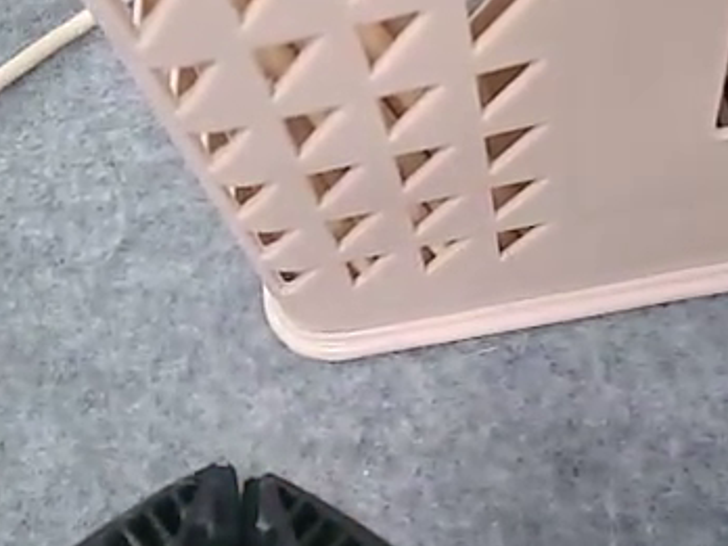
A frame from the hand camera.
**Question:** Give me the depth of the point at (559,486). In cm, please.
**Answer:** 19.9 centimeters

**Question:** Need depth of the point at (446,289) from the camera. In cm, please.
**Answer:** 20.8 centimeters

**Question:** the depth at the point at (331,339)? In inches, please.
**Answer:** 8.8 inches

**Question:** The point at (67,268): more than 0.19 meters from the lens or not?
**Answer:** Yes

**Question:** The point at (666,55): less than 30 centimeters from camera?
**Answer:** Yes

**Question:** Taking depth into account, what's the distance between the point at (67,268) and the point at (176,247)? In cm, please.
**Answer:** 3.2 centimeters

